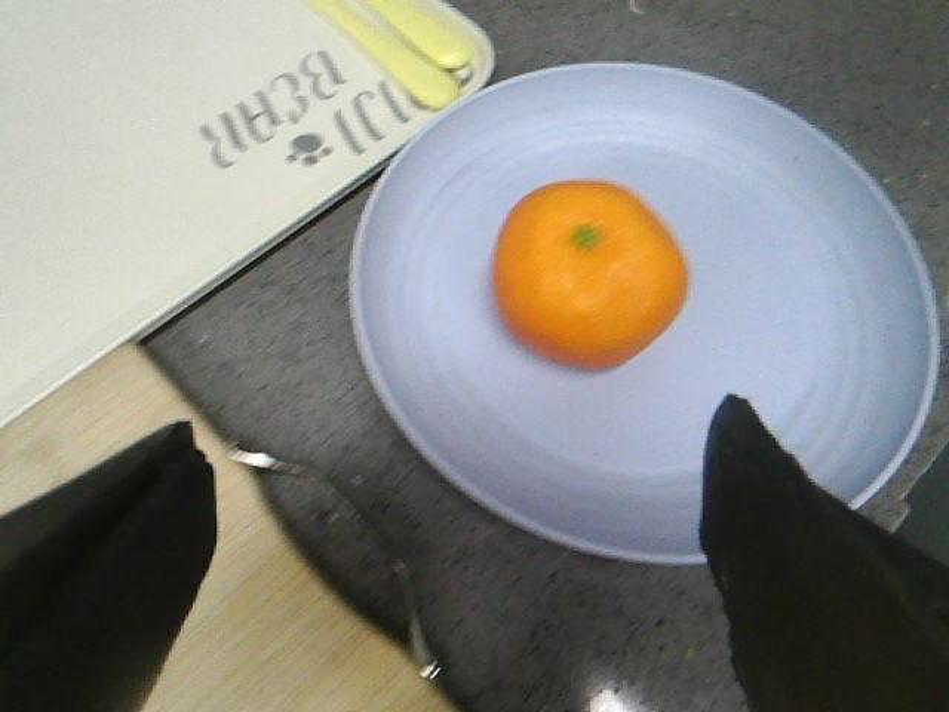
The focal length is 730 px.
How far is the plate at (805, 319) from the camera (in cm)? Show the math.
Real span ≈ 22.0 cm
Edge pixels: (383, 400), (898, 215)
Apparent span = sqrt((898 - 383)^2 + (400 - 215)^2) = 547 px
Distance from the camera = focal length * real span / apparent span = 730 * 22.0 / 547 = 29.4 cm
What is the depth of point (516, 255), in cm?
26.1
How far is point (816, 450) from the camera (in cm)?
27.5
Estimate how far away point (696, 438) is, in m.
0.29
